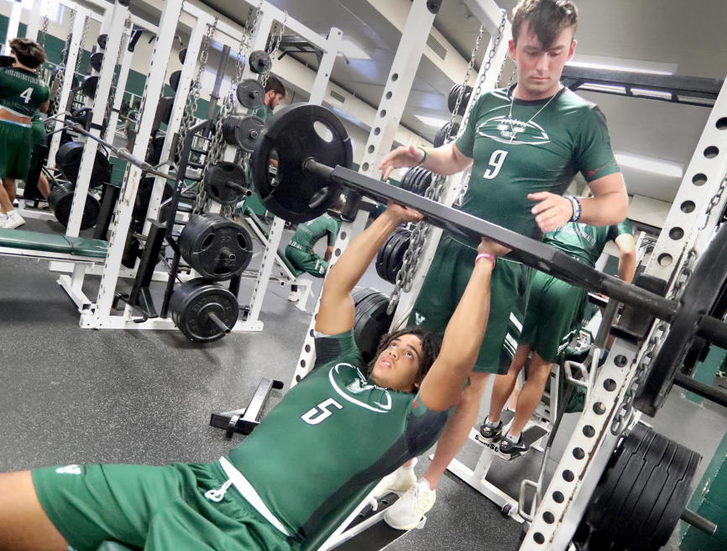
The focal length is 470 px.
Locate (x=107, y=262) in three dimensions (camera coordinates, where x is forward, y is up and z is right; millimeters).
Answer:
(2731, 73, -1463)

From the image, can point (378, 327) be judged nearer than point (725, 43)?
Yes

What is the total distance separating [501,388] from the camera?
2.18 m

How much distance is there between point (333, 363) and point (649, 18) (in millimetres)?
4234

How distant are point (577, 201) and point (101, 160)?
4259 millimetres

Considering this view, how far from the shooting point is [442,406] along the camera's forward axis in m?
1.04

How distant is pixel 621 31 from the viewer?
4.11 m

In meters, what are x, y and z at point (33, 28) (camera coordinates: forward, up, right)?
(4.88, 2.49, -3.32)

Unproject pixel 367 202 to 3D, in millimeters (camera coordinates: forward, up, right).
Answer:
(1691, 263, 15)

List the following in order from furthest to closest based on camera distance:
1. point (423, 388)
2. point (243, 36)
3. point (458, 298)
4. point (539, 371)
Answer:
point (243, 36)
point (539, 371)
point (458, 298)
point (423, 388)

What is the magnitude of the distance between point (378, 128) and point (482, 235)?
87cm

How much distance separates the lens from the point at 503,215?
1.29 metres

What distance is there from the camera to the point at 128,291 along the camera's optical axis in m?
3.37

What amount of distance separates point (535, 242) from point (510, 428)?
164 cm

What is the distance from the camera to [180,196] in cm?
284

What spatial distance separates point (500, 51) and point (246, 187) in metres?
1.73

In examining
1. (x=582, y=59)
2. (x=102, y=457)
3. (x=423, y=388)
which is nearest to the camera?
(x=423, y=388)

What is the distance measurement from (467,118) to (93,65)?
483cm

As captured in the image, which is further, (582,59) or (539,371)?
(582,59)

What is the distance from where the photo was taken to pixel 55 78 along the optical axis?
5.56 metres

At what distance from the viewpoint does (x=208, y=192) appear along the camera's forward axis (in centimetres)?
277

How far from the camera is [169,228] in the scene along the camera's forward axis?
275 centimetres

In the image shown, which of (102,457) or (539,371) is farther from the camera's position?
(539,371)
